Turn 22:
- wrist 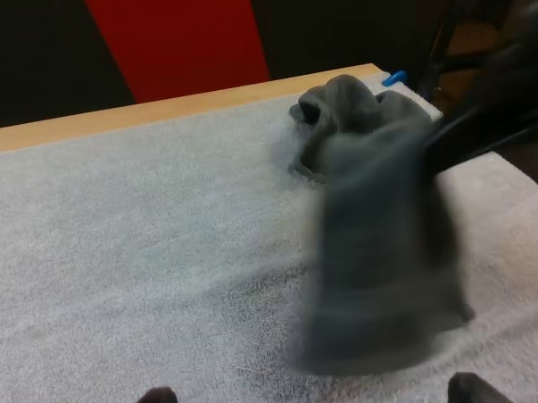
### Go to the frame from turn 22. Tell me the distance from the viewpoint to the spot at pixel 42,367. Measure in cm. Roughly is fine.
34 centimetres

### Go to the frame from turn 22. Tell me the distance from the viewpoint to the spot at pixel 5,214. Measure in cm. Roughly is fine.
42 centimetres

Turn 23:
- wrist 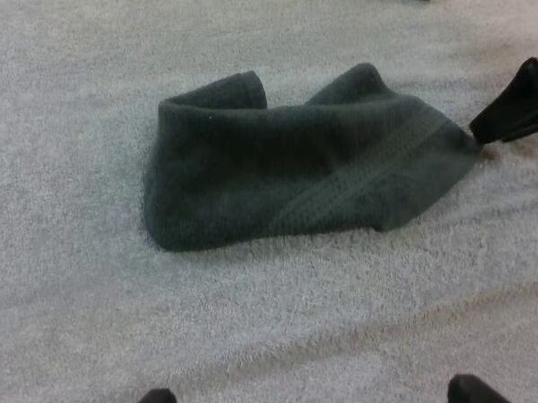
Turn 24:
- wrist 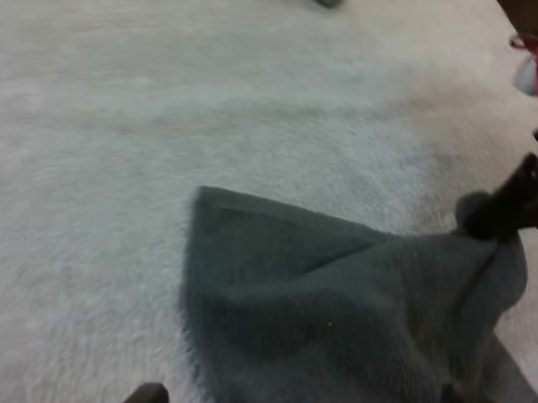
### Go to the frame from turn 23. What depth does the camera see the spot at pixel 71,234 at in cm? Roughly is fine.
30 centimetres

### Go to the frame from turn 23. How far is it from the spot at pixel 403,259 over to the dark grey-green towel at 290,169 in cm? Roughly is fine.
9 centimetres

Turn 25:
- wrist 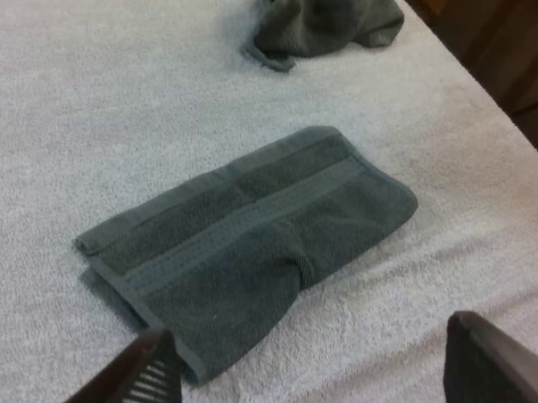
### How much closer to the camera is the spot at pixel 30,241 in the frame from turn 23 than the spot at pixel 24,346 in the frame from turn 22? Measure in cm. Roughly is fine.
5 centimetres

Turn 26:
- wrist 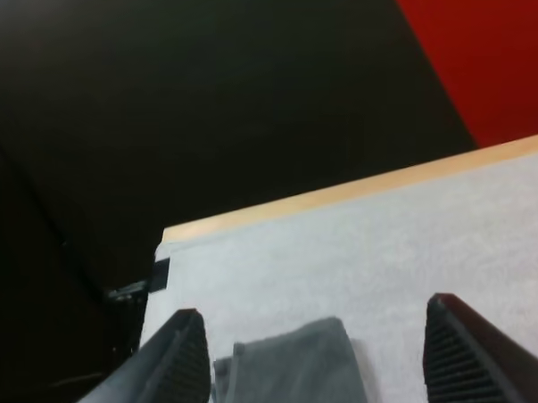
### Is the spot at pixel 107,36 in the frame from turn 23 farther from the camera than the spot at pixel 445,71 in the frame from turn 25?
no

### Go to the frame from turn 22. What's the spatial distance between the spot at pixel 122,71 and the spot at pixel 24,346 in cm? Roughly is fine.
68 centimetres

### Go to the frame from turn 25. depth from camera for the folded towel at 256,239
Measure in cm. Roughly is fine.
36 centimetres

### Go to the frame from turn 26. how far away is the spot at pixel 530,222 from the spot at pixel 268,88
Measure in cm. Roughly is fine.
50 centimetres

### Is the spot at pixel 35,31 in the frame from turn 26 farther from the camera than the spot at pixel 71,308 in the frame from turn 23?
yes

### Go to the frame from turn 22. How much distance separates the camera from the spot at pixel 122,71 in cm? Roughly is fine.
94 centimetres

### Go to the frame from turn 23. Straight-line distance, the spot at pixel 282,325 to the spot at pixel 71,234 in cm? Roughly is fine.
13 centimetres

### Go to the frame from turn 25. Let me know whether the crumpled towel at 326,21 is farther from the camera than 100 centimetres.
no

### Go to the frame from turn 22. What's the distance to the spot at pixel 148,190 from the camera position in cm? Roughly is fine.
46 centimetres

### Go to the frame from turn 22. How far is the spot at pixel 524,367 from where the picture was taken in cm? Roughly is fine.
40 centimetres

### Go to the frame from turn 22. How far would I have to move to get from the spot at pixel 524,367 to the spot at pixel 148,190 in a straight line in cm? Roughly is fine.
33 centimetres

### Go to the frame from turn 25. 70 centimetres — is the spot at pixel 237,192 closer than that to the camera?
yes

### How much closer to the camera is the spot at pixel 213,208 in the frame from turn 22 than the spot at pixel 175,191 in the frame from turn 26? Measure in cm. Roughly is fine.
61 centimetres

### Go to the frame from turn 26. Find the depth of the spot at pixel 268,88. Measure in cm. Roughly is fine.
96 centimetres

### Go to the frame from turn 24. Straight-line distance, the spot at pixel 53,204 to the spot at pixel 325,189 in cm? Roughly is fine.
19 centimetres

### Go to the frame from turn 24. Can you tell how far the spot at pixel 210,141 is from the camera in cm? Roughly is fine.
39 centimetres

